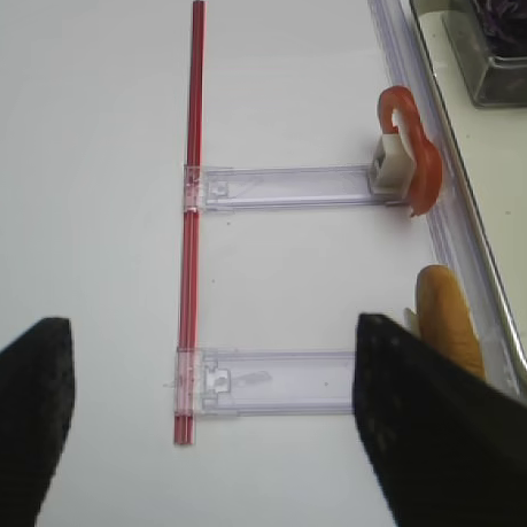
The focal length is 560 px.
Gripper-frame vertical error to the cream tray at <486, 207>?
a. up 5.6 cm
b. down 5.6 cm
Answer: b
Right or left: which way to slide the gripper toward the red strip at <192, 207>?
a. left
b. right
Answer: a
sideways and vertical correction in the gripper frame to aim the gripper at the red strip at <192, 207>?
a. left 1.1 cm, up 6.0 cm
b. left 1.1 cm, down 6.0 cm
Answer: b
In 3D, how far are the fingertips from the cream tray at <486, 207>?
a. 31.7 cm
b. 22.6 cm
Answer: a
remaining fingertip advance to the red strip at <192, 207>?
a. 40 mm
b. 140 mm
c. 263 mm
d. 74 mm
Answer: c
